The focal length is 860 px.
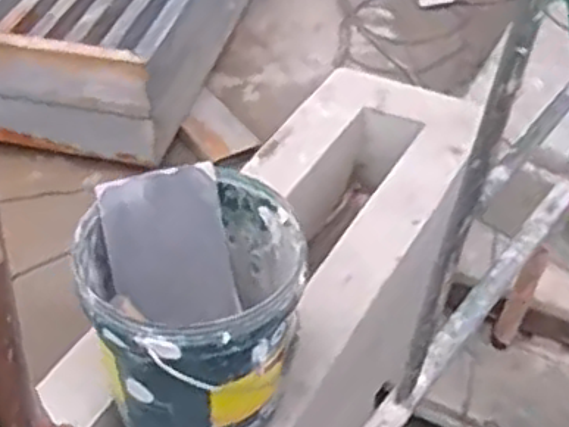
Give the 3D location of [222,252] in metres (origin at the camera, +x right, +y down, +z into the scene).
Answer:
(-0.088, 0.055, 1.224)

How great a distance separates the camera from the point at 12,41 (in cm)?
190.5

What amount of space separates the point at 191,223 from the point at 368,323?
48.0cm

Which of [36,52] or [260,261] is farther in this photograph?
[36,52]

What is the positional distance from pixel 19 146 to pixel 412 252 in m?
1.03

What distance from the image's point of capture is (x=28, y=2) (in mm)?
2483

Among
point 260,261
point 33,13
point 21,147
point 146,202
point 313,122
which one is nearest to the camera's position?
point 146,202

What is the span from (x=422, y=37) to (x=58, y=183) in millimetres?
1269

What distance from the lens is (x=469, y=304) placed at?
4.395 feet

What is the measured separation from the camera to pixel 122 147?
208.1cm

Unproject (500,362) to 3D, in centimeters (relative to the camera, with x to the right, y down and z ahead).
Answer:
(45.4, 31.4, 185.4)

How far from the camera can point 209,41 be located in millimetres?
2402

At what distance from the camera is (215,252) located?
1.22 metres

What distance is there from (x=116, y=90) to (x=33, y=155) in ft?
1.04

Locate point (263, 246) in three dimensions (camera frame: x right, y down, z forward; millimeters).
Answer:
(-30, 48, 1269)

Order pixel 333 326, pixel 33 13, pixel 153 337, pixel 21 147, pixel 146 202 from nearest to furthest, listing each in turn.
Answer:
pixel 153 337 < pixel 146 202 < pixel 333 326 < pixel 21 147 < pixel 33 13

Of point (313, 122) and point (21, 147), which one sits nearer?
point (313, 122)

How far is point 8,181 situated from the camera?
2107mm

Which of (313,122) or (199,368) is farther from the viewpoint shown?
(313,122)

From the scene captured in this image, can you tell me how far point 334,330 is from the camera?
56.63 inches

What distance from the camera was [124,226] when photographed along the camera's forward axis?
1.19 meters

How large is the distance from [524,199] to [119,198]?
1.06m
